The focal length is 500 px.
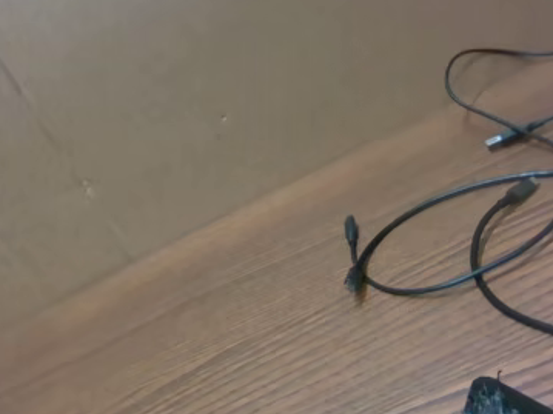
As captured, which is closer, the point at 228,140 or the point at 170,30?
the point at 170,30

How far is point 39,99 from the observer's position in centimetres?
55.7

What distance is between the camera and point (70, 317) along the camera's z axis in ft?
1.93

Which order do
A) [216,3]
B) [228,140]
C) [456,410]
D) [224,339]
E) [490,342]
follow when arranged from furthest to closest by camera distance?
[228,140] > [216,3] > [224,339] > [490,342] > [456,410]

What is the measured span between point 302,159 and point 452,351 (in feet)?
1.16

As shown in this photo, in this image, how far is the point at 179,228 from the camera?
2.101ft

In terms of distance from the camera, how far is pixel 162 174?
611 millimetres

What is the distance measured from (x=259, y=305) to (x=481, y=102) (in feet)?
1.15

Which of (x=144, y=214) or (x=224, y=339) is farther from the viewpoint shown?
(x=144, y=214)

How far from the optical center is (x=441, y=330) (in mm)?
334

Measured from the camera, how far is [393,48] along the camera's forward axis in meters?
0.59

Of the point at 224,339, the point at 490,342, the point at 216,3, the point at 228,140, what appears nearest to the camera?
the point at 490,342

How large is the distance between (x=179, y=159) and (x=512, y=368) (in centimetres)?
43.0

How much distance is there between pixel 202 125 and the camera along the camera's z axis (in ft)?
1.96

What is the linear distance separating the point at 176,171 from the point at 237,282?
0.19 metres

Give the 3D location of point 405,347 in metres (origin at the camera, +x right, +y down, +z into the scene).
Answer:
(0.083, 0.092, 0.335)

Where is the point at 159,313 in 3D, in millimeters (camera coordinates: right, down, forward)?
(-122, 110, 505)

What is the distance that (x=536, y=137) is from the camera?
47.1 cm

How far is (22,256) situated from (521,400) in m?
0.66

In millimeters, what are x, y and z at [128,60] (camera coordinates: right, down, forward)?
(-169, -167, 557)

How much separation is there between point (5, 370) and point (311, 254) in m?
0.38

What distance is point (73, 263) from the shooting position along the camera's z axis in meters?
0.64

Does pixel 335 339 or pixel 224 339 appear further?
pixel 224 339
